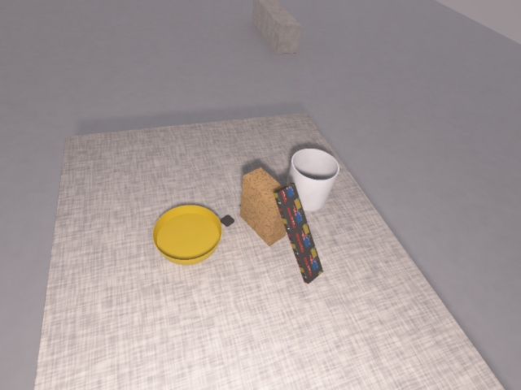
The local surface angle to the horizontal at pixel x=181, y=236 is 0°.
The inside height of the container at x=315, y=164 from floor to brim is 9.6 centimeters.
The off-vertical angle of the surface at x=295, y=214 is 39°.
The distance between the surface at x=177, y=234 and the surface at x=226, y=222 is 10.3 centimeters.
